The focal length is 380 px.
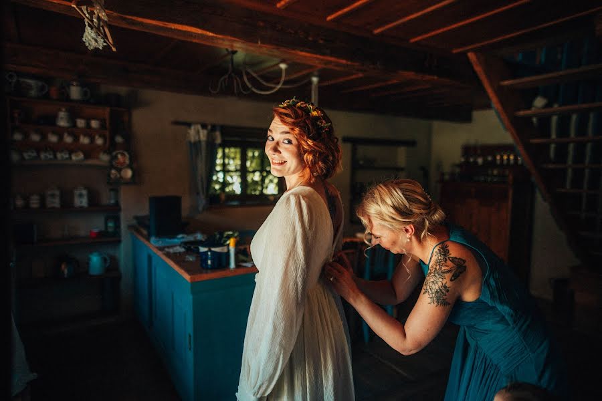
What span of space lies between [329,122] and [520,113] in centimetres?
211

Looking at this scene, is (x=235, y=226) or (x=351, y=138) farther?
(x=351, y=138)

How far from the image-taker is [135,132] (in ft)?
14.3

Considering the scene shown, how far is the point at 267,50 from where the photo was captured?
104 inches

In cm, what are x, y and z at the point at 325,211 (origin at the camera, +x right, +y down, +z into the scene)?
(9, 4, 138)

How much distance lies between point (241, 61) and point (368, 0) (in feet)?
6.39

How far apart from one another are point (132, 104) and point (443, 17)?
11.0 feet

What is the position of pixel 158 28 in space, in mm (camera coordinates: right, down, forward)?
(-835, -1007, 2234)

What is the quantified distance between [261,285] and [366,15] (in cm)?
204

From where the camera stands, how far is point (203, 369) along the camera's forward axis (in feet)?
8.01

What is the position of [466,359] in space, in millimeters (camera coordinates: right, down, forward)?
(689, 661, 1590)

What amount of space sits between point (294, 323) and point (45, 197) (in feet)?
12.3

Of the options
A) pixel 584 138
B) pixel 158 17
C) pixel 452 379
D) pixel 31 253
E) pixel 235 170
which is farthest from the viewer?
pixel 235 170

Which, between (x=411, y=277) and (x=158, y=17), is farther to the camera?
(x=158, y=17)

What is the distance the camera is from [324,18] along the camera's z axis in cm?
265

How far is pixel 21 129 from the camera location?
376cm

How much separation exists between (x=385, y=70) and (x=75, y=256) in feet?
12.2

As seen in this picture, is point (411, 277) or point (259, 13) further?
point (259, 13)

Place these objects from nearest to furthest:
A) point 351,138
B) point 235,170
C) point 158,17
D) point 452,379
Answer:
point 452,379 → point 158,17 → point 235,170 → point 351,138

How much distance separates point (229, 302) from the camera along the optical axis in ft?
8.34

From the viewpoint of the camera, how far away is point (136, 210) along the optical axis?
14.4ft

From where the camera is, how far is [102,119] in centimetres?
412

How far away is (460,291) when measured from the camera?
1.32 meters
